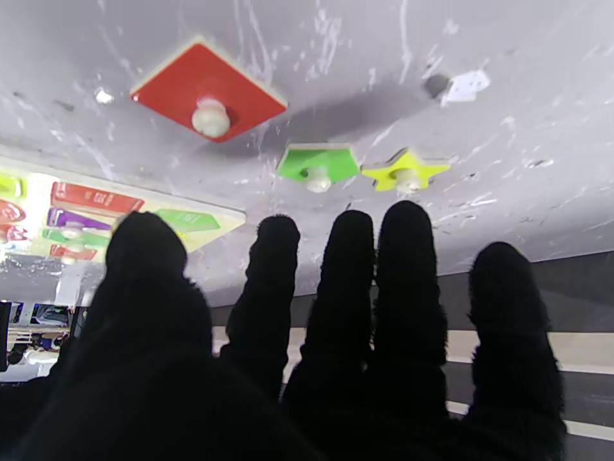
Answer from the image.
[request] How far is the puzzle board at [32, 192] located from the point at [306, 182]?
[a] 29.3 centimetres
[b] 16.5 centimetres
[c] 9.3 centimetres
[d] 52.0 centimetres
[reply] b
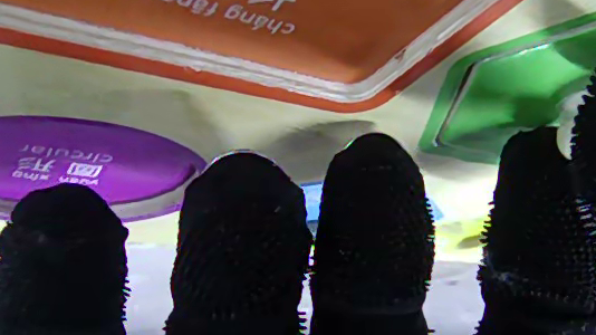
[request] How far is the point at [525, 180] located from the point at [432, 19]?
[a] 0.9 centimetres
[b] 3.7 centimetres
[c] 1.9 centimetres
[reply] b
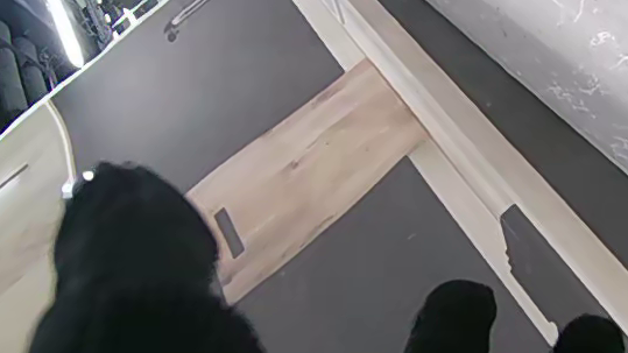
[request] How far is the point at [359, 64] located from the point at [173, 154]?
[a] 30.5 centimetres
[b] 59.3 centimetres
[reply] a
